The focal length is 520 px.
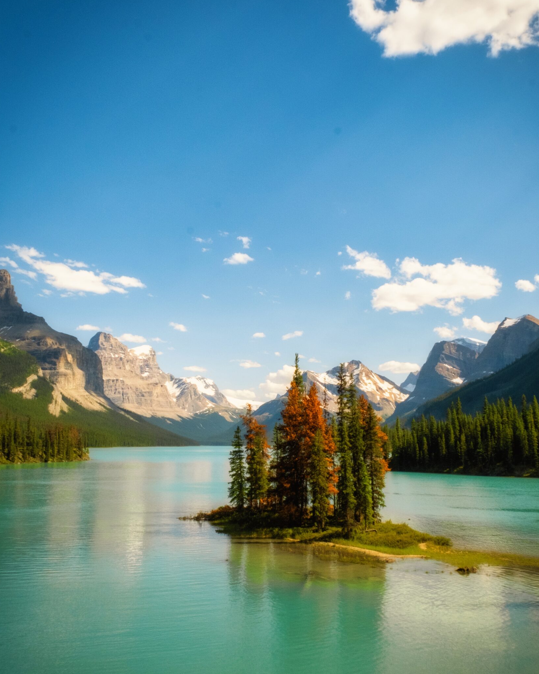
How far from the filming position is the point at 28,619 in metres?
28.0

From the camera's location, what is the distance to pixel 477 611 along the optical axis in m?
27.9

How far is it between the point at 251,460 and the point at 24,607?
32.4 metres

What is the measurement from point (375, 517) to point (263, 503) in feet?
46.4

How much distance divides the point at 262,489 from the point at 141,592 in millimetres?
28812

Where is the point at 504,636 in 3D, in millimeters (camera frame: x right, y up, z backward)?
(11518, -14850, -24248)

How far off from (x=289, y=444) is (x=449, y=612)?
29.3 metres

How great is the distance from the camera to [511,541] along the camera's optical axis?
49.5 m

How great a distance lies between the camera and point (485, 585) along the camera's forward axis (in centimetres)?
3336

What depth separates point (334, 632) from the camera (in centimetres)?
2564

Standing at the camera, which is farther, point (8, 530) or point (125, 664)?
point (8, 530)

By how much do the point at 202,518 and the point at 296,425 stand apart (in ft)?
67.6

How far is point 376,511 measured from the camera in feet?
189

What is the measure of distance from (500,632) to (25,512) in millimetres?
62812

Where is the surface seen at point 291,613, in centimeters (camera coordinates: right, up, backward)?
(124, -1592, -2865)

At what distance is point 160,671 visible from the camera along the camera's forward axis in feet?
70.1

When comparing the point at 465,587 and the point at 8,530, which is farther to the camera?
the point at 8,530

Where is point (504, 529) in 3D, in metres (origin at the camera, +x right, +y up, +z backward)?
(27.20, -22.52, -57.71)

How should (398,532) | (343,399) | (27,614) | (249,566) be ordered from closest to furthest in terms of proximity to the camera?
(27,614) → (249,566) → (398,532) → (343,399)

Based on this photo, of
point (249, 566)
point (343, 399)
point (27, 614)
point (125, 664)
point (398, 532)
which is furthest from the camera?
point (343, 399)

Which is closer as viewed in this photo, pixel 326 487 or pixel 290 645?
pixel 290 645

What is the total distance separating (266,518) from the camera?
59.5 meters

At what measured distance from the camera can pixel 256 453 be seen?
2364 inches
